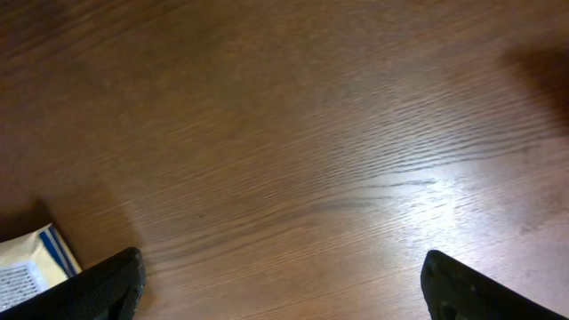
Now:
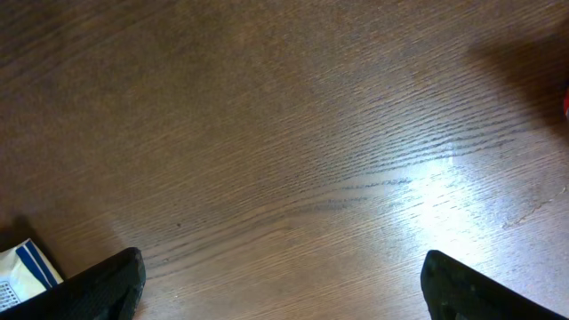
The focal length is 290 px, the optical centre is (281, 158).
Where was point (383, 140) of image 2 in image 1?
[412, 139]
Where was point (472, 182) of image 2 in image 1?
[495, 186]
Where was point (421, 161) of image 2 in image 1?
[447, 162]
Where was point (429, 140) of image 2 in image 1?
[457, 141]
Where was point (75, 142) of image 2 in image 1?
[102, 127]
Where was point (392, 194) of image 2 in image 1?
[416, 194]
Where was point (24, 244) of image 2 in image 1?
[45, 228]
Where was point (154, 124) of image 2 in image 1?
[185, 113]
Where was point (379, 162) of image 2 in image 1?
[406, 161]
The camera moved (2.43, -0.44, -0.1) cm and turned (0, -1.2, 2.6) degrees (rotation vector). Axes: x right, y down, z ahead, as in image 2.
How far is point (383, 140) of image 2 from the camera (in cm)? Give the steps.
Same point in image 1: (412, 139)
Lens distortion: small
Without the rotation = (412, 139) rotated by (0, 1.2, -2.6) degrees = (418, 133)
Shift in x = 418 - 383 = 35 px
Pixels from centre = 418 - 281 = 137 px
Depth = (focal length * move right - pixels from centre * move ahead) / shift = (290 * 2.43 - 137 * (-0.1)) / 35 = (704.7 - (-13.7)) / 35 = 718.4 / 35 = 20.5 cm
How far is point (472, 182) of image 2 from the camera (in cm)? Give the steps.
Same point in image 1: (495, 186)
Lens distortion: small
Without the rotation = (495, 186) rotated by (0, 1.2, -2.6) degrees = (506, 176)
Shift in x = 506 - 472 = 34 px
Pixels from centre = 506 - 281 = 225 px
Depth = (focal length * move right - pixels from centre * move ahead) / shift = (290 * 2.43 - 225 * (-0.1)) / 34 = (704.7 - (-22.5)) / 34 = 727.2 / 34 = 21.4 cm
